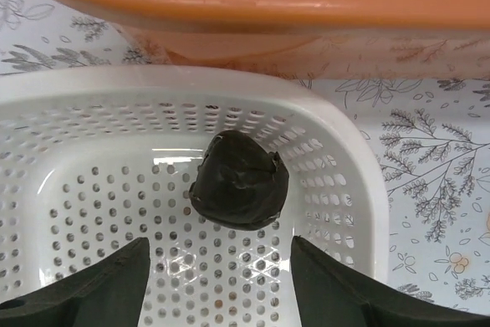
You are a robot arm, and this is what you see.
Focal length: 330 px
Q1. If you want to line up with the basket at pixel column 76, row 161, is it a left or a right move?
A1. Left

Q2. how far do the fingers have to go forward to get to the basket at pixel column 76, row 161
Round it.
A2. 9 cm

